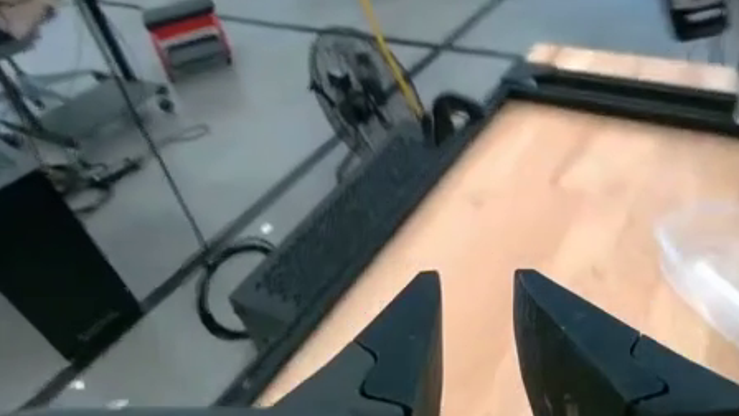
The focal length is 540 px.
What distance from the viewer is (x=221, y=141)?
2.592 m

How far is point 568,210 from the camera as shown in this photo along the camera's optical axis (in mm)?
540

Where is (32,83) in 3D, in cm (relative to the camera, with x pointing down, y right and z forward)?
(-67.3, -180.1, 302.7)

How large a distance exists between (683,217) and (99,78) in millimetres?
3290

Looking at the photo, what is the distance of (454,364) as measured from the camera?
1.411ft

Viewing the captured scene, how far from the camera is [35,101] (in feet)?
9.489

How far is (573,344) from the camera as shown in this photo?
7.1cm

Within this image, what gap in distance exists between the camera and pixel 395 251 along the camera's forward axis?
0.542m

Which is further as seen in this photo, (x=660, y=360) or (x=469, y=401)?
(x=469, y=401)

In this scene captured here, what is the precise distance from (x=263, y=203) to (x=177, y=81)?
145.7 cm

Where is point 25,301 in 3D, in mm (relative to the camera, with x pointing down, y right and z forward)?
(250, -921, 1537)

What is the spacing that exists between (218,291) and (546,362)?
5.895 feet

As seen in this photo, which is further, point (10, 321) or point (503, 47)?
point (503, 47)

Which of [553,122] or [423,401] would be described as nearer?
[423,401]

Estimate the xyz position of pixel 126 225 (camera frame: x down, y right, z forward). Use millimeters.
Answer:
(66, -948, 2201)

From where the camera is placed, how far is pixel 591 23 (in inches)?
116.44

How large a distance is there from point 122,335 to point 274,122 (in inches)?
49.22

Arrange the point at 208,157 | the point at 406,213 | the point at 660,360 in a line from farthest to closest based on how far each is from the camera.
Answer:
the point at 208,157 > the point at 406,213 > the point at 660,360

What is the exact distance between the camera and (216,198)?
2.234m

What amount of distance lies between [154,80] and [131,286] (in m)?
1.670

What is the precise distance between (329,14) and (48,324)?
2.761 metres

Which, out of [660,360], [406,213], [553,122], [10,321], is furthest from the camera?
[10,321]

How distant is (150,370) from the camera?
5.297 feet
